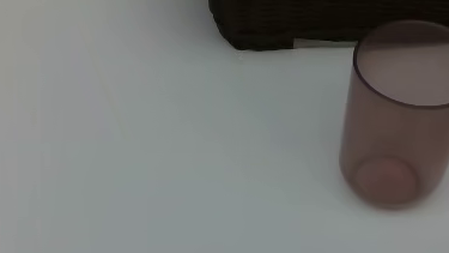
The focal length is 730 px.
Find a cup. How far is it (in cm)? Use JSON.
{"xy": [410, 109], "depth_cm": 37.2}
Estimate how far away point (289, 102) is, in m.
0.513
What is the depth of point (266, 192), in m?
0.462
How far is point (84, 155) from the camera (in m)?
0.485
